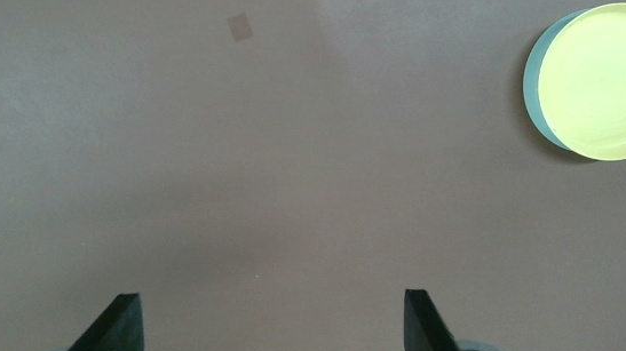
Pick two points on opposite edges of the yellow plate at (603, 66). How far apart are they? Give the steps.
Actual size ≈ 18.7 cm
Opposite edges: (601, 6), (601, 159)
Size in the image = 159 - 6 = 153 px
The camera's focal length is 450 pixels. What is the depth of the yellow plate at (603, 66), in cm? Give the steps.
Distance = focal length × actual size / size in the image = 450 × 18.7 / 153 = 55.0 cm
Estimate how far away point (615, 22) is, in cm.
53.9
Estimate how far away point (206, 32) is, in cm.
54.2
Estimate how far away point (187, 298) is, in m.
0.58
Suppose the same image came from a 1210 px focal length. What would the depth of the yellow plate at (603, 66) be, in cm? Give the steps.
Distance = focal length × actual size / size in the image = 1210 × 18.7 / 153 = 147.9 cm
